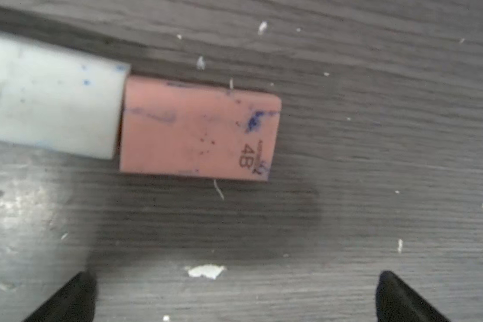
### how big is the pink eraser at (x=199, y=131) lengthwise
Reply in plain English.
4.4 cm end to end.

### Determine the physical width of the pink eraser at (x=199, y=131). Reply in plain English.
My estimate is 2.5 cm.

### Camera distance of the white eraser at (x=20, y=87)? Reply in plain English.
The depth is 7.3 cm.

